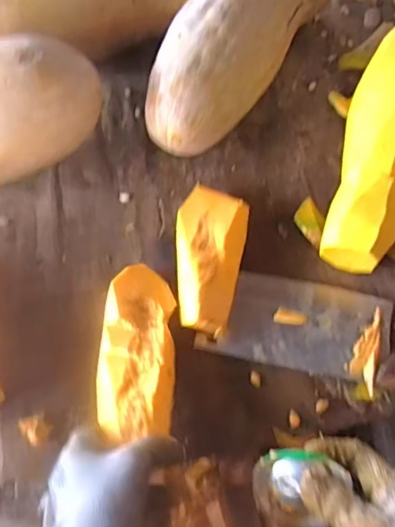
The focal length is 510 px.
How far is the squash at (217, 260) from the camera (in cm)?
53.7
